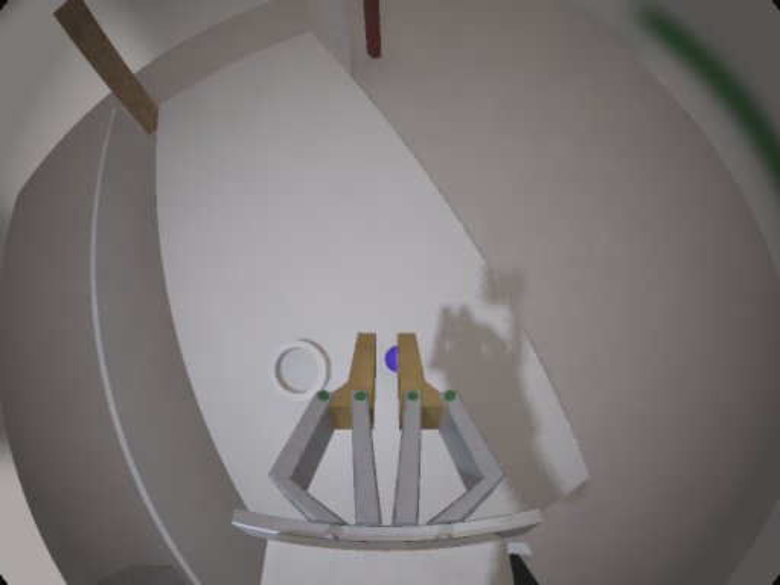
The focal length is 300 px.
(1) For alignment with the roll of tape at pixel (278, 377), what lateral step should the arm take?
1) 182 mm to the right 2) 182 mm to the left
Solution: 2)
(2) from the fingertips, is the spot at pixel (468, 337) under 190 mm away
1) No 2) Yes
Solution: 1)
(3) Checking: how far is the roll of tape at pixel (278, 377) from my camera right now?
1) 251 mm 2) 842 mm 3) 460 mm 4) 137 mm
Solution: 3)
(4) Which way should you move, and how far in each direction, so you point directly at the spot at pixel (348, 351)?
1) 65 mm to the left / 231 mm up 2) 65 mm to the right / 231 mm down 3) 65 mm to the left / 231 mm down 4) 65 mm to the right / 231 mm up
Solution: 3)
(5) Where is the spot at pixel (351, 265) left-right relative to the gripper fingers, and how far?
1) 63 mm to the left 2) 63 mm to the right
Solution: 1)
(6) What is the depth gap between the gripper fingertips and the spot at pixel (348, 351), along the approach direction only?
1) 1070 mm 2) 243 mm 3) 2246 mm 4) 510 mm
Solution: 2)
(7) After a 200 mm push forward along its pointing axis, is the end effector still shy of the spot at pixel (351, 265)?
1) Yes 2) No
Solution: 1)
